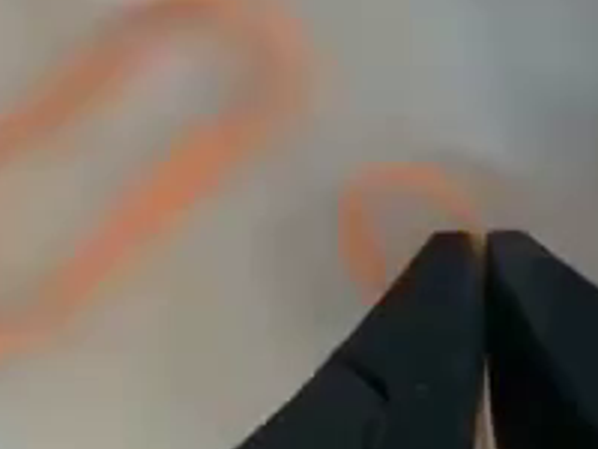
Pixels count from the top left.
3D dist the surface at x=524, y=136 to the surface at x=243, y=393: 54 mm
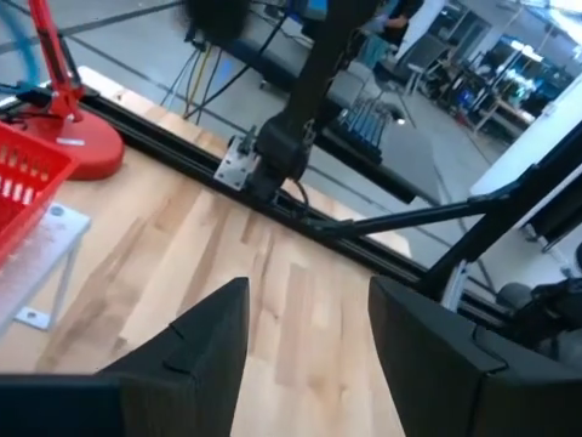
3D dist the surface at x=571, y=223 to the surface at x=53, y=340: 4685 mm
